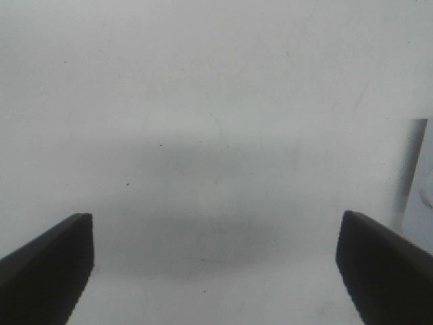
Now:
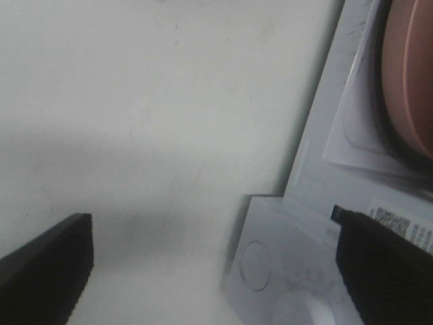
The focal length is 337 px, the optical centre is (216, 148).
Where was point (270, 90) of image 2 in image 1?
out of view
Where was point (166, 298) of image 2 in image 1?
[335, 235]
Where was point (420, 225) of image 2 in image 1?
out of view
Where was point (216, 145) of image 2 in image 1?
[379, 59]
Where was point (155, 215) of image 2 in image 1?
[317, 143]
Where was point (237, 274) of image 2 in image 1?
[417, 205]
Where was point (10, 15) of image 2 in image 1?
out of view
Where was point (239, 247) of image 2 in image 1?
[416, 176]
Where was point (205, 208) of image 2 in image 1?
[370, 135]
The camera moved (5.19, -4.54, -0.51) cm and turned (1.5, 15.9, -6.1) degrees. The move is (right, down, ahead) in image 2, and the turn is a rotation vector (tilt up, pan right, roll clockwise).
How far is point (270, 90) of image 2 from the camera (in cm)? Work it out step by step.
Match in image 1: out of view, so can't triangulate
Depth by eye: about 28.9 cm
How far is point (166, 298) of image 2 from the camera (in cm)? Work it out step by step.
Match in image 1: (335, 235)
Lens distortion: small
Without the rotation = (335, 235) rotated by (-1.5, -15.9, 6.1) degrees = (228, 247)
Disparity in x = 228 - 166 = 62 px
Pixels from centre = 228 - 216 = 12 px
Depth = (focal length * move right - pixels from centre * move ahead) / disparity = (337 * 5.19 - 12 * (-0.51)) / 62 = (1749.03 - (-6.12)) / 62 = 1755.15 / 62 = 28.3 cm
